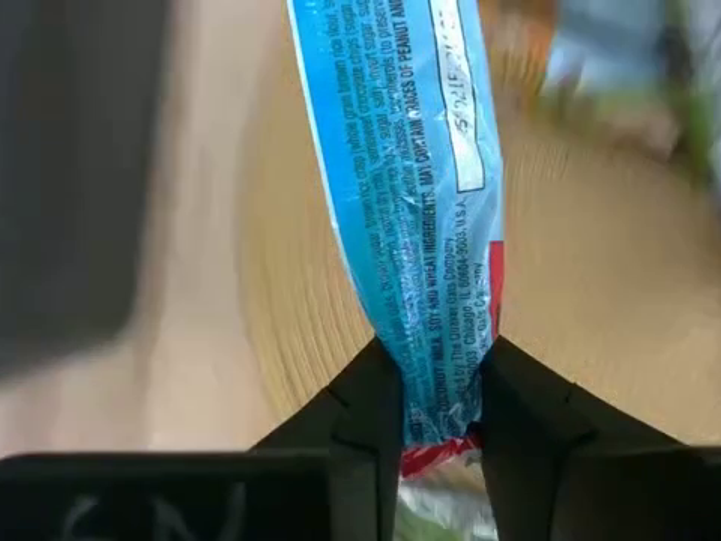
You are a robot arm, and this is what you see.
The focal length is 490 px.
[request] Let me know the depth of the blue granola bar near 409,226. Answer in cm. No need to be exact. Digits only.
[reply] 8
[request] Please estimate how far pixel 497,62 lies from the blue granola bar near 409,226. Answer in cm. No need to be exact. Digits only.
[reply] 12
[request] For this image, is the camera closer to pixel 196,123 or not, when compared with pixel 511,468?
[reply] No
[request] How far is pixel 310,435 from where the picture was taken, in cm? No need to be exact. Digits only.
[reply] 6
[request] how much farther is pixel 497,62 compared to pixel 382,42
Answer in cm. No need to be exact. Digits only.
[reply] 9
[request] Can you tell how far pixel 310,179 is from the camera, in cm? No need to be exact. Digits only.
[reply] 20
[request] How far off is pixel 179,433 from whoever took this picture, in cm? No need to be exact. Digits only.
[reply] 21
